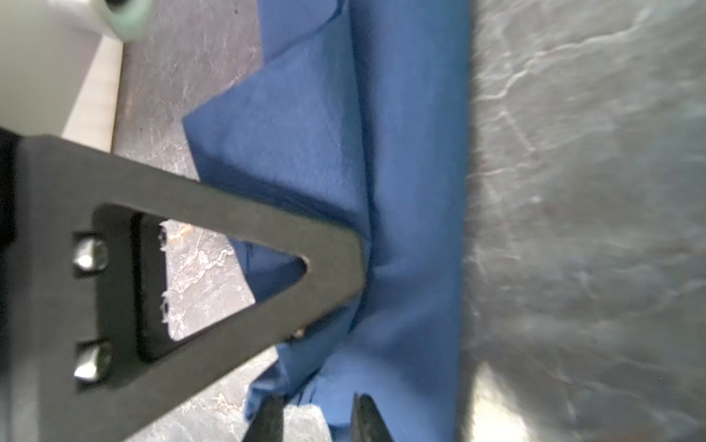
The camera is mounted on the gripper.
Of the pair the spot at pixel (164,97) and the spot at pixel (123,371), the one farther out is the spot at pixel (164,97).
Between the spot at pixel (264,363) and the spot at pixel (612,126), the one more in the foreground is the spot at pixel (612,126).
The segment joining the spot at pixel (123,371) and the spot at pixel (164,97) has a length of 18.5 cm.
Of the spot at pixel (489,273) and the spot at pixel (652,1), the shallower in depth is the spot at pixel (652,1).
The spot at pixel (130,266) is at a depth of 9.0 cm.
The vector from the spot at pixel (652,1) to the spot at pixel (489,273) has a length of 6.8 cm.
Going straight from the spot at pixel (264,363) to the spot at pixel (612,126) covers 15.2 cm.
